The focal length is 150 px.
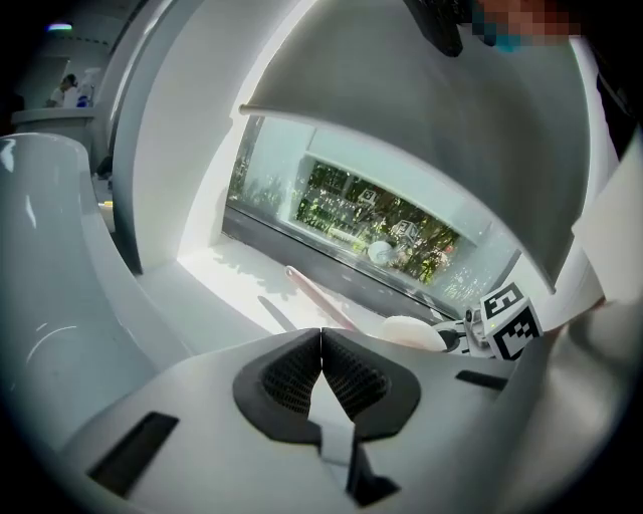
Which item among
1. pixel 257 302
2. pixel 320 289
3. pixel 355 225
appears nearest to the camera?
pixel 257 302

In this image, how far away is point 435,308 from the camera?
0.427 metres

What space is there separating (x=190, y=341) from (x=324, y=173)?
1.938ft

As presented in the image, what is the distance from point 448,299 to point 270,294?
0.667 metres

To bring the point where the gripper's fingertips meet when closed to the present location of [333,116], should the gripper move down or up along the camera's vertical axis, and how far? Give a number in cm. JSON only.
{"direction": "up", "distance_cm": 26.4}

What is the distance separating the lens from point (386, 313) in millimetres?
372

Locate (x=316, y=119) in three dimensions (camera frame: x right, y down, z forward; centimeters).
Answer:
(-0.6, -20.9, 18.6)

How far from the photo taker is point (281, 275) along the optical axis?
0.367 meters

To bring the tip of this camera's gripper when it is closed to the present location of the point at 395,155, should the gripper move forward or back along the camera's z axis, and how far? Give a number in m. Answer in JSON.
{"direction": "forward", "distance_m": 0.070}

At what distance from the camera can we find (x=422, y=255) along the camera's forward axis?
0.508 meters

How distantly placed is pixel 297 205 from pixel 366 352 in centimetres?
58.0

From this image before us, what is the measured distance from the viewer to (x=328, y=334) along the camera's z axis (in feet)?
0.330

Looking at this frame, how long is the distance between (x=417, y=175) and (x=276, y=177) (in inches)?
20.55

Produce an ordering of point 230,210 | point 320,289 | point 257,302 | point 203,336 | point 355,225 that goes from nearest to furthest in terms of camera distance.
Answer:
1. point 203,336
2. point 257,302
3. point 320,289
4. point 230,210
5. point 355,225

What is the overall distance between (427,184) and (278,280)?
1.810 feet

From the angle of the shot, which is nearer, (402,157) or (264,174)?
(402,157)

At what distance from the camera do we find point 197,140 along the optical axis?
17.8 cm

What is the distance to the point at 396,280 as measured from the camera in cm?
48.8

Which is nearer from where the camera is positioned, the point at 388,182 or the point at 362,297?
the point at 362,297

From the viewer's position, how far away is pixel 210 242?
1.106 feet

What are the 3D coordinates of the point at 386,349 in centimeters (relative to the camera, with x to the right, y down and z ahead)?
(3.8, 5.4, 7.5)

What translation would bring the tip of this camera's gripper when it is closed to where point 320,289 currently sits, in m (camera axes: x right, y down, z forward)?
(-0.008, 0.033, 0.270)

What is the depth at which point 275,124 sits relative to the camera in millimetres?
482

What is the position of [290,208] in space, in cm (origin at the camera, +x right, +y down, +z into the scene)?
(-12.2, -19.4, 59.5)

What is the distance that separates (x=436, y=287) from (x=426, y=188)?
38.1 centimetres

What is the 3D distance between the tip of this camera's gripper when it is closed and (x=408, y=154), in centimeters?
23.6

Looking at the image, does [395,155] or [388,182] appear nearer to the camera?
[395,155]
